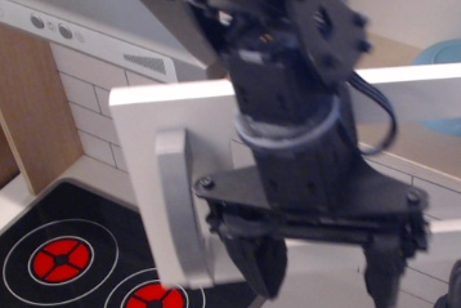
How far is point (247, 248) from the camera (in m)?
0.347
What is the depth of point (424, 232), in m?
0.327
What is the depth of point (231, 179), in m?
0.341
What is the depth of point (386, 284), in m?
0.338
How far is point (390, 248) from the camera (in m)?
0.321
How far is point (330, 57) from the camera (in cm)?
27.3
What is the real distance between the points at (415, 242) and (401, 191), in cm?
2.3
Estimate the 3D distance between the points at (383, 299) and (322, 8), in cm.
14.1
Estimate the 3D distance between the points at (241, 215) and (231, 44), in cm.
9.5
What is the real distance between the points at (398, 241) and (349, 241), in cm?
2.5
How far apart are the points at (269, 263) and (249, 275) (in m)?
0.012
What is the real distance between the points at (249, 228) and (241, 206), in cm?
1.0
